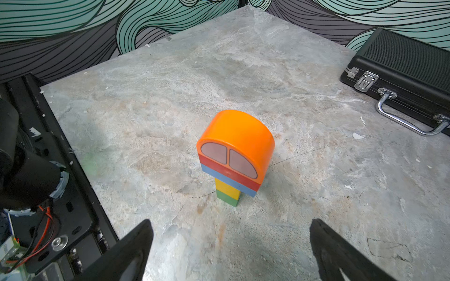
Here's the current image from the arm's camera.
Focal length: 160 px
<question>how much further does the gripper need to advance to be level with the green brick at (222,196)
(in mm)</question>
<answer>104 millimetres</answer>
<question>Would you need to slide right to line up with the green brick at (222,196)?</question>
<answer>no</answer>
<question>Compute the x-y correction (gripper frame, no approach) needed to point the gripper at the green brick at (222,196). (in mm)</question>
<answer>10 millimetres to the left, 81 millimetres down</answer>
